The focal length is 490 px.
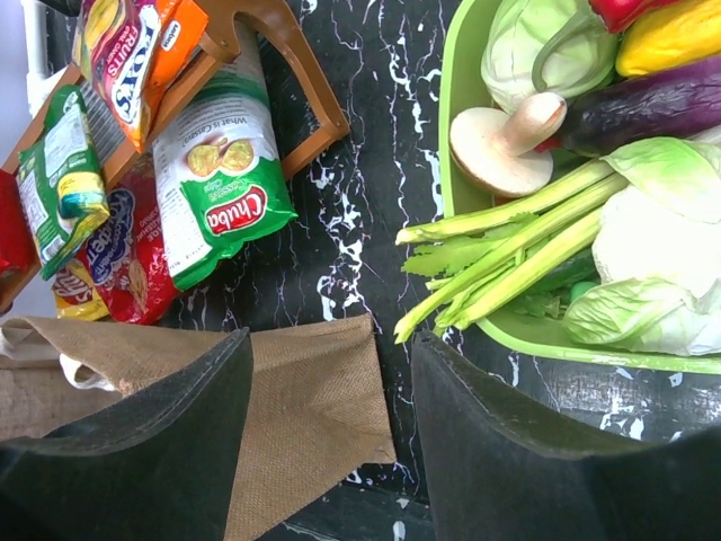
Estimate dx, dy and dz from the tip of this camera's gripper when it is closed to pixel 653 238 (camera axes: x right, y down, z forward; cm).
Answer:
(16.6, -3.8, 11.9)

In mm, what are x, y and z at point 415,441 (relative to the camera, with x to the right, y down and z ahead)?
(52, 164, 469)

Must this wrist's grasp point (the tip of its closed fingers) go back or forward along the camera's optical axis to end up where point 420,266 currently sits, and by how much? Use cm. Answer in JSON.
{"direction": "forward", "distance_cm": 21.9}

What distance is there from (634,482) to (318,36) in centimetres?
55.0

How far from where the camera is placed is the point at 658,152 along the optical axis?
27.3 cm

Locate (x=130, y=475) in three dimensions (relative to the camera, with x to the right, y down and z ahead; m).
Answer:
(-0.029, 0.026, 0.060)

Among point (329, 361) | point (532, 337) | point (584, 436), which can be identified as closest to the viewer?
point (584, 436)

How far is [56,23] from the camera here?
79.5 cm

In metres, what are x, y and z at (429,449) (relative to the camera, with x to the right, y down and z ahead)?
(0.017, 0.043, 0.118)

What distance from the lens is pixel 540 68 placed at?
308 mm

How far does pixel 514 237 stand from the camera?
0.341m

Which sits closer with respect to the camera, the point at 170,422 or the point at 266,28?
the point at 170,422

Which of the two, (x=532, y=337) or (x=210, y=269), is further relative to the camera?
(x=210, y=269)

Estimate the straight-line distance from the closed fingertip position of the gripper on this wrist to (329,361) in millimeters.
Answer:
309

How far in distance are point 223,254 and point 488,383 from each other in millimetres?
413

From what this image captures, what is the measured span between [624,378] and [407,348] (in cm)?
18.2

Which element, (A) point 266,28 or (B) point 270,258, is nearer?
(A) point 266,28

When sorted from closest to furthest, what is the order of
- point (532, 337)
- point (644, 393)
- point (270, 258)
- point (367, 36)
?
1. point (532, 337)
2. point (644, 393)
3. point (367, 36)
4. point (270, 258)

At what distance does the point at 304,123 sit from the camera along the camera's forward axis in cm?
52.5

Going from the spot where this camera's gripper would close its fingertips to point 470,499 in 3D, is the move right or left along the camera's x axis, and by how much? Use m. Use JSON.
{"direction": "right", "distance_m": 0.028}

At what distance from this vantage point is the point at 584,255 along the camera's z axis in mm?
348

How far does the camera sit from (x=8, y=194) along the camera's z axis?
519 millimetres

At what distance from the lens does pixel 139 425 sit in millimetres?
74

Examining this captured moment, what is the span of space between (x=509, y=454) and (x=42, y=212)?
0.537m

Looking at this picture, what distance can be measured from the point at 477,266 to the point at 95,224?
1.142 ft

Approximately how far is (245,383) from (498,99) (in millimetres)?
298

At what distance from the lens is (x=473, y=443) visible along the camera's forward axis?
8.3 cm
